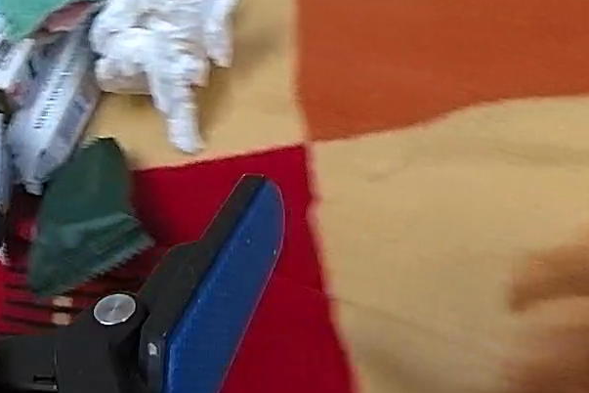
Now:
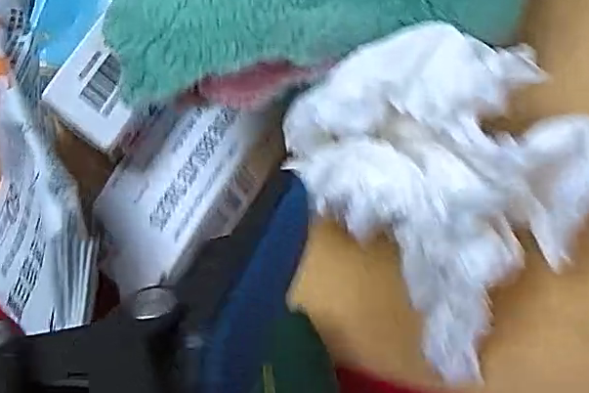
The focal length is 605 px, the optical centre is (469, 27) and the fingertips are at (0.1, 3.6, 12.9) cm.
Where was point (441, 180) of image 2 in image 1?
[158, 34]
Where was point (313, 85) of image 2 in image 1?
[101, 10]
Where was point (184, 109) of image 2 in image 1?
[47, 64]
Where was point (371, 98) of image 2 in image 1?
[128, 8]
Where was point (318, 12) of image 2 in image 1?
out of view
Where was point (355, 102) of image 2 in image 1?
[120, 12]
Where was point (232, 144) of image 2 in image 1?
[75, 73]
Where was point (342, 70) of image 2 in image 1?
out of view
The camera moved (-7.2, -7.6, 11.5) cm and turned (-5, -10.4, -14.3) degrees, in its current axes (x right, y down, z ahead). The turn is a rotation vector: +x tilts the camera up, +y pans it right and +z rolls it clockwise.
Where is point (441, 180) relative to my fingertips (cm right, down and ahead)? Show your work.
Same point in image 1: (158, 34)
Lens distortion: large, but it has little effect on this depth
Without the rotation = (158, 34) rotated by (5, 10.4, 14.3) degrees = (297, -76)
Shift in y = -76 - 180 = -256 px
Pixels from centre = -76 - 27 = -103 px
Depth = (focal length * move down - pixels from centre * move ahead) / shift = (605 * (-7.6) - (-103) * 11.5) / (-256) = (-4598 - (-1184.5)) / (-256) = -3413.5 / (-256) = 13.3 cm
Right of the camera = (x - centre x) * depth / focal length = (441 - 469) * 13.3 / 605 = -0.6 cm
Down from the camera = (y - centre y) * depth / focal length = (180 - 27) * 13.3 / 605 = 3.4 cm
Offset = (right, down, depth) - fingertips = (-0.6, 3.4, 13.3) - (0.1, 3.6, 12.9) = (-0.7, -0.2, 0.4) cm
Between the fingers? maybe
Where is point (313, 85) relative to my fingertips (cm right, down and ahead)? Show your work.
Same point in image 1: (101, 10)
Lens distortion: too large to triangulate
Depth ≈ 13.8 cm
Right of the camera ≈ -3.7 cm
Down from the camera ≈ 1.4 cm
Offset = (right, down, depth) - fingertips = (-3.7, 1.4, 13.8) - (0.1, 3.6, 12.9) = (-3.8, -2.2, 0.9) cm
Between the fingers? no
